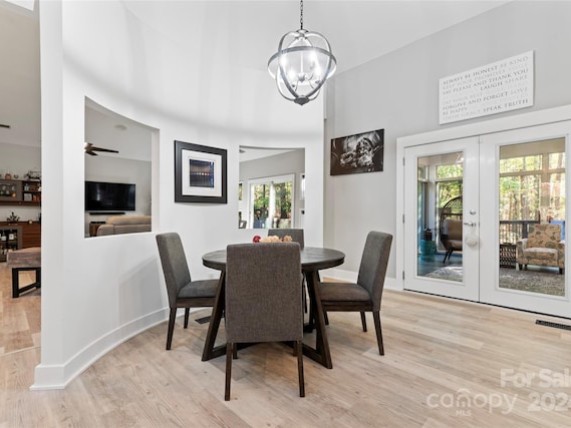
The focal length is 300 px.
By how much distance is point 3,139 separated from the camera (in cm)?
672

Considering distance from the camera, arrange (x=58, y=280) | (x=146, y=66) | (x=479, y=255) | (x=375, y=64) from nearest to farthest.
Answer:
(x=58, y=280), (x=146, y=66), (x=479, y=255), (x=375, y=64)

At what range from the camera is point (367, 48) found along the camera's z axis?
4017mm

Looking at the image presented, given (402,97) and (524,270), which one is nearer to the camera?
(524,270)

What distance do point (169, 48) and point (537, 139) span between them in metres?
3.80

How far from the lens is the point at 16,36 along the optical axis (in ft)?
10.2

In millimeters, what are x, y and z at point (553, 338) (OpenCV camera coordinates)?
(2222, 1032, 2516)

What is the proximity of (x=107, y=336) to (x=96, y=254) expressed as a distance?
66cm

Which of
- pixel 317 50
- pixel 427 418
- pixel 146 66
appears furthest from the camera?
pixel 146 66

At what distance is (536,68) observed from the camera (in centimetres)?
305

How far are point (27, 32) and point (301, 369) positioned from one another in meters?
4.09

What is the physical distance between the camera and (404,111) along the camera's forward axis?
4002 millimetres

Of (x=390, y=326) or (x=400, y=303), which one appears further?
(x=400, y=303)

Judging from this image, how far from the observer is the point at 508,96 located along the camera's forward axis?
126 inches

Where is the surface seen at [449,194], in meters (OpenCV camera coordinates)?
(2.01, -0.23, 3.72)

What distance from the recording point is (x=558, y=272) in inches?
118

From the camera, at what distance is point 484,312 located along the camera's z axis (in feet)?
10.4

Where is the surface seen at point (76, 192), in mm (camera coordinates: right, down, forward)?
(-1435, -145, 2054)

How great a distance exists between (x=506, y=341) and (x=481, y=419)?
121 cm

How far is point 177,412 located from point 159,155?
2.22 metres

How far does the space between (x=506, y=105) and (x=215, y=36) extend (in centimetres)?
329

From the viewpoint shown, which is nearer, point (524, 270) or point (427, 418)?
point (427, 418)

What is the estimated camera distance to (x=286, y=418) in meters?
1.55
